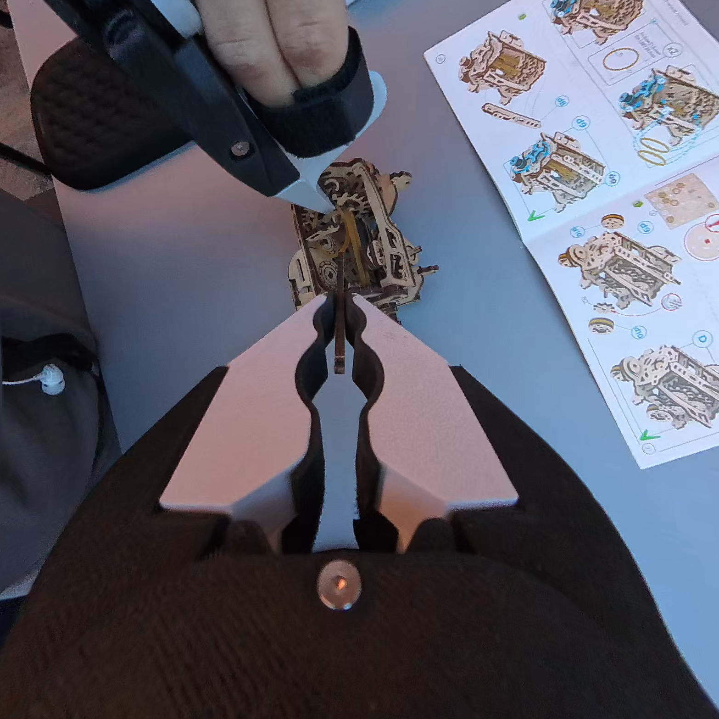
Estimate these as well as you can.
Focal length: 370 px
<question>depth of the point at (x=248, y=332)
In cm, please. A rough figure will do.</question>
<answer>28 centimeters</answer>
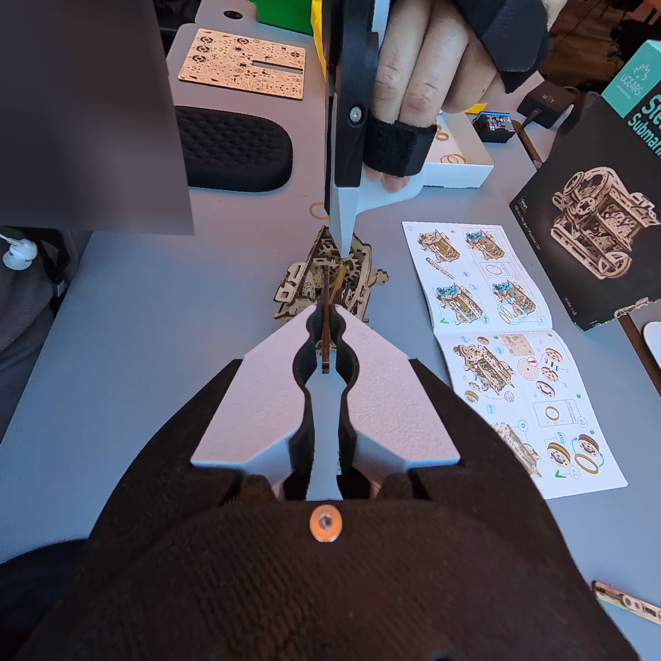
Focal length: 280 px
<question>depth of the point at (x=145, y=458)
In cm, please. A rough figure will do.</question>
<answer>6 centimeters</answer>
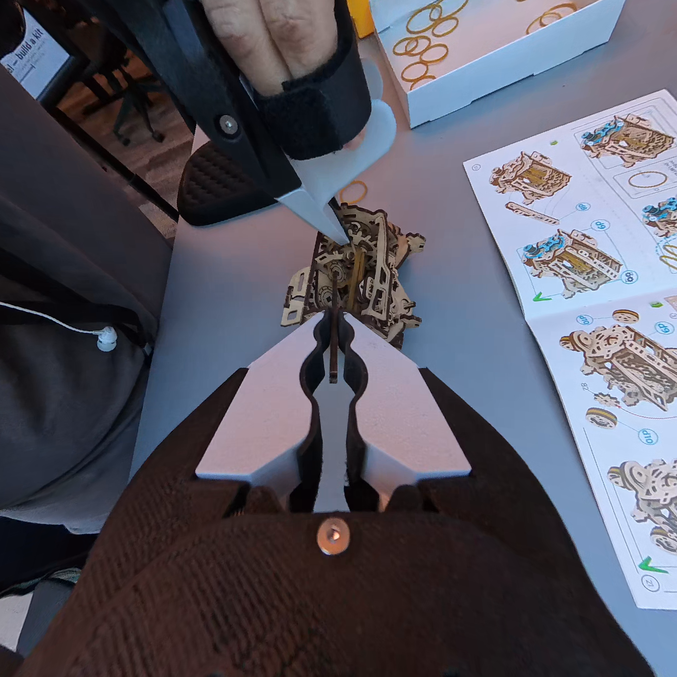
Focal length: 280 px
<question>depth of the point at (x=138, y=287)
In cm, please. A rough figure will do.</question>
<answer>29 centimeters</answer>
